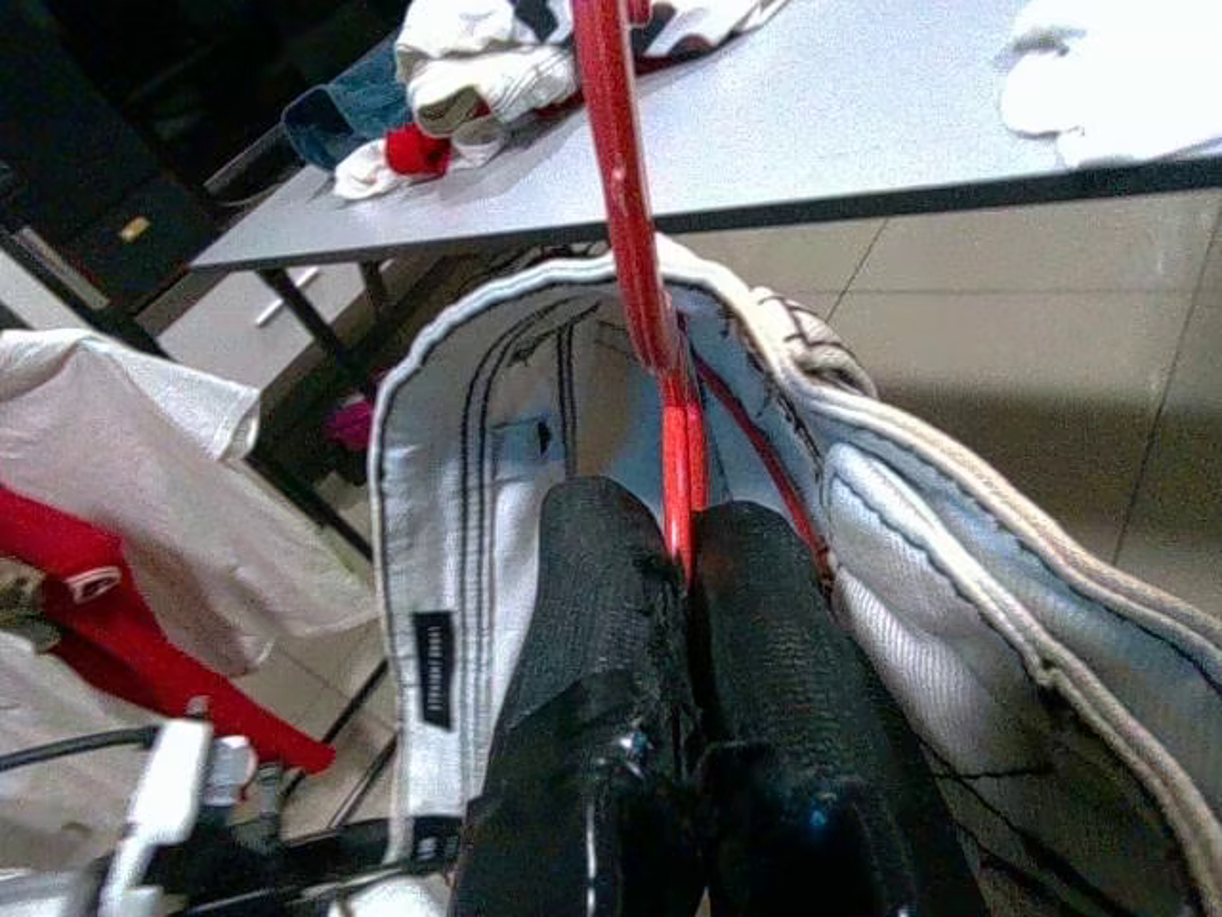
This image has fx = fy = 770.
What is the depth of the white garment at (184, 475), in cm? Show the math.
Physical size ~ 21.3 cm
Edges: (124, 542), (256, 399)
Size in pixels = sqrt((256 - 124)**2 + (542 - 399)**2) = 195 px
Distance from the camera = focal length * physical size / size in pixels = 770 * 21.3 / 195 = 84.1 cm
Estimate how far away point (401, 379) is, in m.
0.131
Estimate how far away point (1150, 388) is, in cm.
101.9
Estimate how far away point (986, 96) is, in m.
0.425
